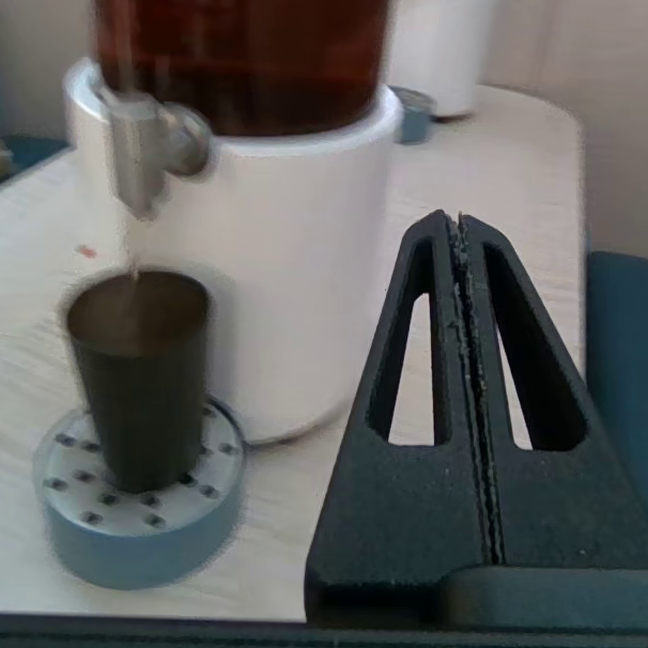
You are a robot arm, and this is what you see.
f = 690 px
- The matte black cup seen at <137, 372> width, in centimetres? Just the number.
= 6.4
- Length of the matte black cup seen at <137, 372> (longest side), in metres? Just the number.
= 0.124
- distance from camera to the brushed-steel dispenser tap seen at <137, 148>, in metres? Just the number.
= 0.325
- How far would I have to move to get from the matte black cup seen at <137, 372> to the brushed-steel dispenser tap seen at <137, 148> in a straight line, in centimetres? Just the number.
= 11.0
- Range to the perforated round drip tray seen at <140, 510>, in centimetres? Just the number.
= 39.3
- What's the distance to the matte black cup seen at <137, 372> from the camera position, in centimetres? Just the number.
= 34.5
